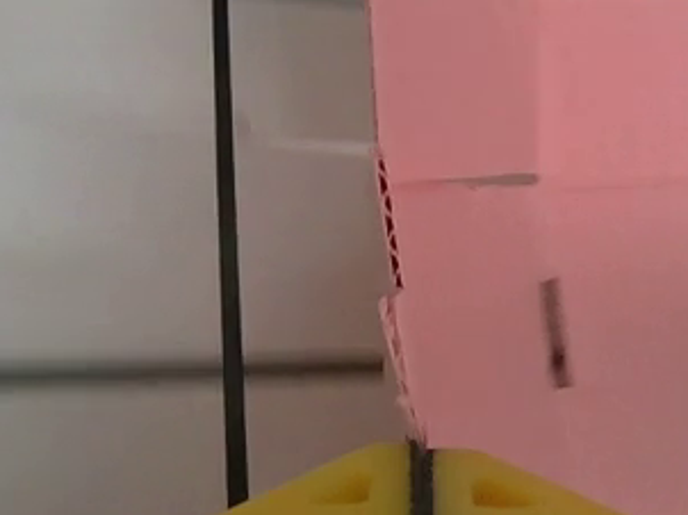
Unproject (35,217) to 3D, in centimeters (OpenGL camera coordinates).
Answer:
(-6.2, 0.8, -18.6)

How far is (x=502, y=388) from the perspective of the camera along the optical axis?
16.5cm

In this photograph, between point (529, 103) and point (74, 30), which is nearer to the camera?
point (529, 103)

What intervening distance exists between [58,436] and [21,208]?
0.047 m

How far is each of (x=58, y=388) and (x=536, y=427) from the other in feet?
0.291

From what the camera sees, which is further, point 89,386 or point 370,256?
point 370,256

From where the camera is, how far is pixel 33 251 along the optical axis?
7.21 inches

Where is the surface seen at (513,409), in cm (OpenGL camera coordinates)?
(3.1, -2.7, -16.6)

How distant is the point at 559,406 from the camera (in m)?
0.171

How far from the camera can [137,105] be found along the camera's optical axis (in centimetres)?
20.2

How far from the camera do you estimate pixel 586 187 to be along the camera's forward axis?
17.8 centimetres

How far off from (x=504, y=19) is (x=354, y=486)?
0.337ft

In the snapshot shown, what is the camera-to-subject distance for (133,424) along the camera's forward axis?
0.175 meters

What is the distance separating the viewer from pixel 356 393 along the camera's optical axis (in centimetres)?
18.8

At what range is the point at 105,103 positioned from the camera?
0.200m

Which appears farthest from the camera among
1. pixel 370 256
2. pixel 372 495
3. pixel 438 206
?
pixel 370 256

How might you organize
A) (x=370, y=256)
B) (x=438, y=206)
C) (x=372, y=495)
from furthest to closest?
(x=370, y=256) > (x=438, y=206) > (x=372, y=495)

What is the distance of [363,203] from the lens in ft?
0.678

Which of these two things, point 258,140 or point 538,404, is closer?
point 538,404

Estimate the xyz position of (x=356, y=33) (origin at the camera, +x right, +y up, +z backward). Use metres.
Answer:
(0.003, 0.058, -0.228)

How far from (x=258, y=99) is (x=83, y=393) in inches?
3.04

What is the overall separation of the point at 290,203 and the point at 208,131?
0.025 meters
